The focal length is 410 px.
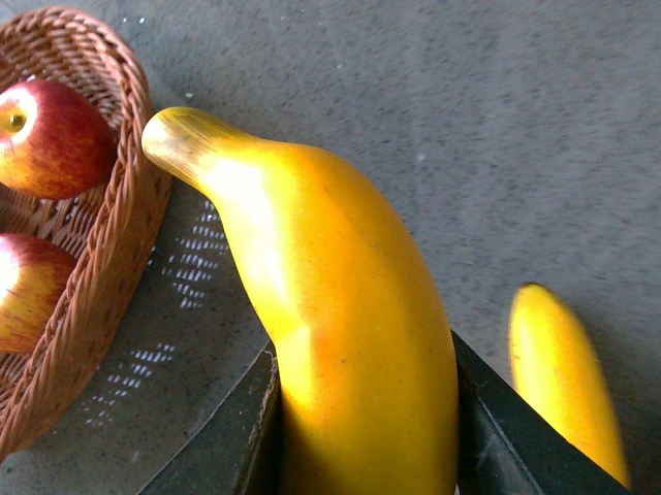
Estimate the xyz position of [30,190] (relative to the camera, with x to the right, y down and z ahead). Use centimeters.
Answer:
(-18.6, -3.8, 25.2)

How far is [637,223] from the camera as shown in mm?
214

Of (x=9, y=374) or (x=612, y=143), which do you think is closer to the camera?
(x=612, y=143)

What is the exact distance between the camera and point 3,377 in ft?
0.89

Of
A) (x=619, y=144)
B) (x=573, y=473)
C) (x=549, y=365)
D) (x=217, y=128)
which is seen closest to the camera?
(x=573, y=473)

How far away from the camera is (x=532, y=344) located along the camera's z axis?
0.19 meters

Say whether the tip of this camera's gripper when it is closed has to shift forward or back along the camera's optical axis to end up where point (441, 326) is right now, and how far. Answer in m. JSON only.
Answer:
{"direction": "back", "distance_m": 0.023}

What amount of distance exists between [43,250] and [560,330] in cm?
27.9

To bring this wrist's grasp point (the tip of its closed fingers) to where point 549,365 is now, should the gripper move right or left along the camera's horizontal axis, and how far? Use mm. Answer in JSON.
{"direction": "right", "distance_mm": 89}

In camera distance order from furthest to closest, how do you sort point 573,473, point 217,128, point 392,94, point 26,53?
point 26,53 → point 392,94 → point 217,128 → point 573,473

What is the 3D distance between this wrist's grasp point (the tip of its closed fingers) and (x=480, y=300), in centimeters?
14.6

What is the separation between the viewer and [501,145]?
9.52 inches

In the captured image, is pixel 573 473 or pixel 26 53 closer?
pixel 573 473

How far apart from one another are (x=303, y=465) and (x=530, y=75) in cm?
26.0

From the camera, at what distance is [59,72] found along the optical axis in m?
0.29

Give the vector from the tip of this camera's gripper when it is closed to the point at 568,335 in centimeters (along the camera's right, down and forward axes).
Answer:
(9.9, 1.5, 8.3)

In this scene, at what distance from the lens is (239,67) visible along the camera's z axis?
30.3cm

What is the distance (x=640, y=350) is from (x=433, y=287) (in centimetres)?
18.4

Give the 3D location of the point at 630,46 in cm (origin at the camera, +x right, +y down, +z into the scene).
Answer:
(17.4, -11.9, 23.6)

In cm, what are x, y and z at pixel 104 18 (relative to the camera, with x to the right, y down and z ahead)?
(-19.3, -20.1, 34.9)

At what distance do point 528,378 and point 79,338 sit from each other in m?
0.22

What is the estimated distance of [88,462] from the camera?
25.9 cm

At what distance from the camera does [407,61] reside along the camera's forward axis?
0.887 feet

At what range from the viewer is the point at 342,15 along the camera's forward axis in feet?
0.95

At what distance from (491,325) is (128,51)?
26.4cm

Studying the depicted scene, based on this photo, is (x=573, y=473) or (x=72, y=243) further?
(x=72, y=243)

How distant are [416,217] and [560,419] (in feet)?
0.41
